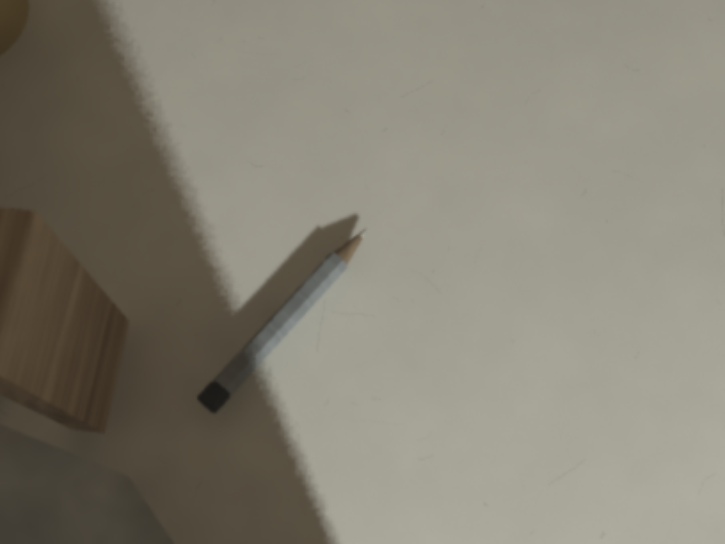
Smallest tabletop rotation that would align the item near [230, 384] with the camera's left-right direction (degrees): 51
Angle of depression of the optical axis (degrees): 67
